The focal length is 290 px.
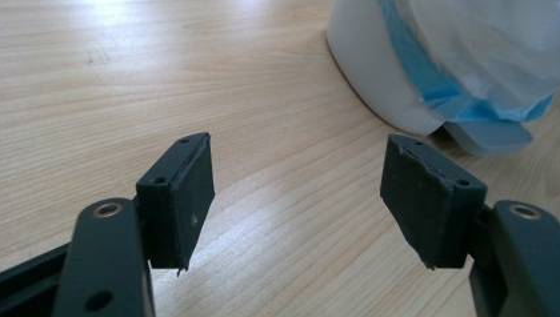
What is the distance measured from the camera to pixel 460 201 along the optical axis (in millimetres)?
74

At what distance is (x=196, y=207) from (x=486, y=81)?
0.19 metres

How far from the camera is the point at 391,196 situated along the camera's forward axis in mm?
106

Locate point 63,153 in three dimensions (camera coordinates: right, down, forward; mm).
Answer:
(-121, -3, 160)

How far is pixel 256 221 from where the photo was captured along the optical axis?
165 millimetres

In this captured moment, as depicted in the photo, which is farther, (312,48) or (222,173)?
(312,48)

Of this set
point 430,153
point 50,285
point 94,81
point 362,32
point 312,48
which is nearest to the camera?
point 50,285

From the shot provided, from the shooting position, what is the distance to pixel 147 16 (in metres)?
0.25

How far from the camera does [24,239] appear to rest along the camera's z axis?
5.21 inches

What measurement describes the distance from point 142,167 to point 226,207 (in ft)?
0.18

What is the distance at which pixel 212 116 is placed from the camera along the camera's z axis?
203 millimetres

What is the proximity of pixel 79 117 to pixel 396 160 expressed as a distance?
7.15 inches

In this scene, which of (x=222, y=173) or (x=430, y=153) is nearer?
(x=430, y=153)

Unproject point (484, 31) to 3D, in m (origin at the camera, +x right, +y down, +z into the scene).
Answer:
(0.107, -0.067, 0.150)

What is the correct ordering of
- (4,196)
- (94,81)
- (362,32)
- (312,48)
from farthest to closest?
1. (312,48)
2. (362,32)
3. (94,81)
4. (4,196)

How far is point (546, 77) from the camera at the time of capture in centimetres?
16.4

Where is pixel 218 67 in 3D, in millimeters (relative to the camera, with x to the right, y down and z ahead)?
(-50, -74, 235)

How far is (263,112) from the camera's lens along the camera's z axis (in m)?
0.22

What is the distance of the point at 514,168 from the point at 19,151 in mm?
361

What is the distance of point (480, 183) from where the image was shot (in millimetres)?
74

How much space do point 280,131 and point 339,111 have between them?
0.06m

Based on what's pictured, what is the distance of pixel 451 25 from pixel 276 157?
12.8cm

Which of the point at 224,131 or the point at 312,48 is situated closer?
the point at 224,131
